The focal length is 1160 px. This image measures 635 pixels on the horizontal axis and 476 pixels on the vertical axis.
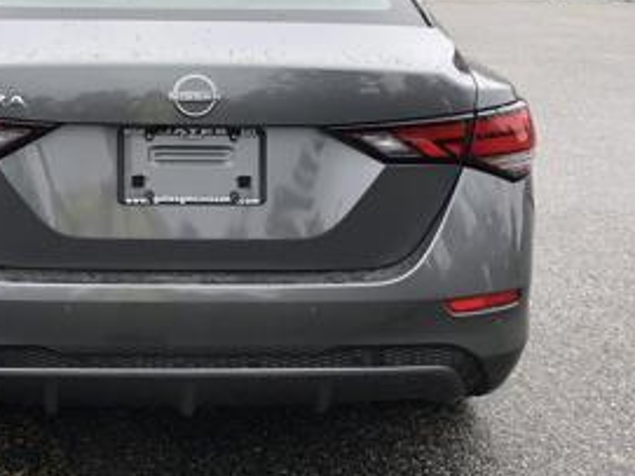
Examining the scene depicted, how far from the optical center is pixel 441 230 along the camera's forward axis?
271 centimetres

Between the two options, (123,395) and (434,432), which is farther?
(434,432)

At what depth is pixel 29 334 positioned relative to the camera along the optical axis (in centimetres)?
252

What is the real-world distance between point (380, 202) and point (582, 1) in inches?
776

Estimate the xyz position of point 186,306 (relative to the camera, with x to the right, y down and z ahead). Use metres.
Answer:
(-0.29, 0.15, 2.54)

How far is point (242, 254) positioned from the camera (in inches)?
101

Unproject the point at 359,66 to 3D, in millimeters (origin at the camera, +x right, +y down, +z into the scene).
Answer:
(95, -387, 2637)

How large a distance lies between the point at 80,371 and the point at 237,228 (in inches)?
18.5

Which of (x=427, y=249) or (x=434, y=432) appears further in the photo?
(x=434, y=432)

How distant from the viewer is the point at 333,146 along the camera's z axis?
259cm

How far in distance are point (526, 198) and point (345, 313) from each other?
56 cm

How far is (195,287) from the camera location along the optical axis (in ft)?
8.36

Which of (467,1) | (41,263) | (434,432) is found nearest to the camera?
(41,263)

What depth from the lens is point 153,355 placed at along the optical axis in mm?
2574

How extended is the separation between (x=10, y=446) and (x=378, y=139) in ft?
4.66

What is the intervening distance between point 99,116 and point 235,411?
140cm

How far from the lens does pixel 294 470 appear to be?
10.6ft

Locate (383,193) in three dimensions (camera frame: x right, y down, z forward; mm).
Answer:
(144, -101, 2635)

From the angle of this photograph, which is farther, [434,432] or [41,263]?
[434,432]

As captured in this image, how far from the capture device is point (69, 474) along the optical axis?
3107 millimetres

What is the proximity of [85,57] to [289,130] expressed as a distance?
48 centimetres

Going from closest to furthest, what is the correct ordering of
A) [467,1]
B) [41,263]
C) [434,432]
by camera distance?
[41,263] → [434,432] → [467,1]

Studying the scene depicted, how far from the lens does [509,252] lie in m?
2.81
